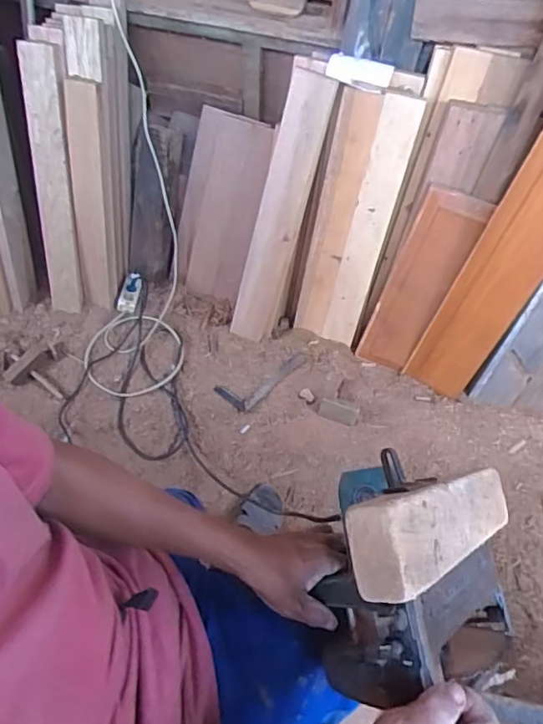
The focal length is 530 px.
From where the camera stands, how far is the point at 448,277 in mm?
1440

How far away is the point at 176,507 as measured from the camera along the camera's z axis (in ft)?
1.762

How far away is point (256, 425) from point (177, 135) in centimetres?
89.0

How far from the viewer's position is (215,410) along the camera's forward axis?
1.532 m

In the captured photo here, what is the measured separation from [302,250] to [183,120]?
528mm

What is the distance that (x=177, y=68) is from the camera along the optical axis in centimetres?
147.1

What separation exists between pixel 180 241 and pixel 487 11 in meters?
0.991

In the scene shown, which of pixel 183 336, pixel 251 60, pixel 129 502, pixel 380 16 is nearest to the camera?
pixel 129 502

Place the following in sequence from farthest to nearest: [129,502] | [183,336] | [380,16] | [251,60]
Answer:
[183,336]
[251,60]
[380,16]
[129,502]

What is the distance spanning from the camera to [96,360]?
155.9 centimetres

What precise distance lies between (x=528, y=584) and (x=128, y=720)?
1264 millimetres

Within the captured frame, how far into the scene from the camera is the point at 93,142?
135.8 centimetres

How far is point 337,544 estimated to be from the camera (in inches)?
23.32

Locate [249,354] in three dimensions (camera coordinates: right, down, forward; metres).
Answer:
(-0.068, -0.022, 1.623)

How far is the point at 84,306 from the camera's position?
1605 millimetres

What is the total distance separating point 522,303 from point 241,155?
2.844 feet

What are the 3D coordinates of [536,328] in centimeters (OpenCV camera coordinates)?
(71.9, -9.0, 142.9)

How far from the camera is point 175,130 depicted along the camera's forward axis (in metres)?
1.578

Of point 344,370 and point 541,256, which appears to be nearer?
point 541,256

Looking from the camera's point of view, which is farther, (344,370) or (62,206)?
(344,370)

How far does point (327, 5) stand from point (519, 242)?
75.7cm

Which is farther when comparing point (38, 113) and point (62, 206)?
point (62, 206)

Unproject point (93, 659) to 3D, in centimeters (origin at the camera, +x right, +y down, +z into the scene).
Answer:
(-13.1, 21.8, 38.6)
